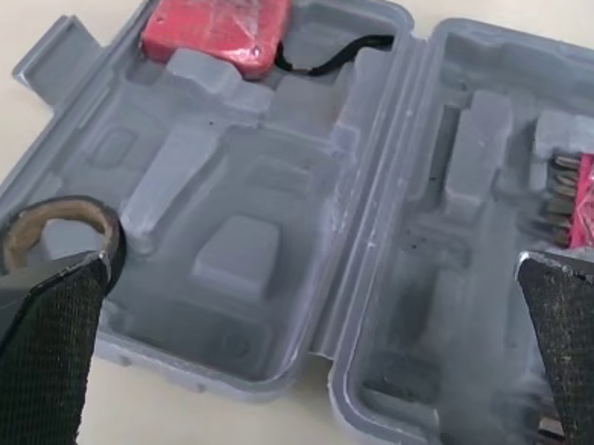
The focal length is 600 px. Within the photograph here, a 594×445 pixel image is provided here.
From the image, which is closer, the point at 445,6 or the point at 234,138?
the point at 234,138

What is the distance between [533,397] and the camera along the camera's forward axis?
192 mm

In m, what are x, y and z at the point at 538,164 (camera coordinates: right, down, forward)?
(0.097, -0.023, 0.246)

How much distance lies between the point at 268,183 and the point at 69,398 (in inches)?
6.31

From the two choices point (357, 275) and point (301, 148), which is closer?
point (357, 275)

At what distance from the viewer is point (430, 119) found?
24.7 cm

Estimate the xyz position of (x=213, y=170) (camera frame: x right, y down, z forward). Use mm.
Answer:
(-33, -20, 232)

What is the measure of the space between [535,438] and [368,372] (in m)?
0.053

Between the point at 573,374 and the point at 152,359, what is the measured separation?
12.0 cm

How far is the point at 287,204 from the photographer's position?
9.04 inches

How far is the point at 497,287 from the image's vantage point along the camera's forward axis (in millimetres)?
214

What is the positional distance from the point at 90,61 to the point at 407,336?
168 mm

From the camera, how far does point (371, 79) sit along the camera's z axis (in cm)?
25.8

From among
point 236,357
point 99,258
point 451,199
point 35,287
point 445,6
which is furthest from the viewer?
point 445,6

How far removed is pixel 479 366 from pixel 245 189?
0.105m

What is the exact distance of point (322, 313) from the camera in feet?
0.619

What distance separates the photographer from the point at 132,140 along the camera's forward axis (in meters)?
0.239

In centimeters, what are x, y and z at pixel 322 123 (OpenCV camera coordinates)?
(1.0, -4.1, 25.2)

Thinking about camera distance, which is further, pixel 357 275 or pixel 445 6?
pixel 445 6

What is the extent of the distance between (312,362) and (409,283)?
4.4cm

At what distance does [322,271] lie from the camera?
20.0 centimetres

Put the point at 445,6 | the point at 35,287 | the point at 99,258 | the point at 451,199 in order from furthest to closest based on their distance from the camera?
the point at 445,6 > the point at 451,199 > the point at 99,258 > the point at 35,287

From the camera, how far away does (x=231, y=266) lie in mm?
208
